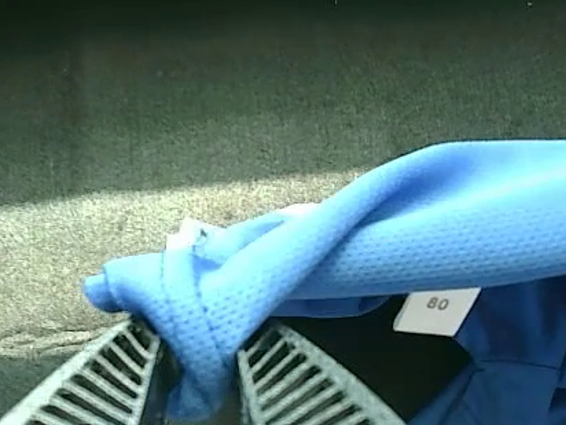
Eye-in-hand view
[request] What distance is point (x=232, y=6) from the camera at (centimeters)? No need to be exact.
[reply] 43 cm
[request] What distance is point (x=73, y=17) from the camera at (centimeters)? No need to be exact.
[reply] 43 cm
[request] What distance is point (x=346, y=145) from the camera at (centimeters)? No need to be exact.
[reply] 39 cm
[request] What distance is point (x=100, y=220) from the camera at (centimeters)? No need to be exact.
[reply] 38 cm
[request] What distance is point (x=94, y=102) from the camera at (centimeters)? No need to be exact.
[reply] 41 cm
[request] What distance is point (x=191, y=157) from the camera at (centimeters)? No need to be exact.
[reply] 39 cm
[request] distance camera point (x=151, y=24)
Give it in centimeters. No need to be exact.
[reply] 43 cm
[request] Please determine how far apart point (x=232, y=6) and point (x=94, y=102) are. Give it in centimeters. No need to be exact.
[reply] 11 cm
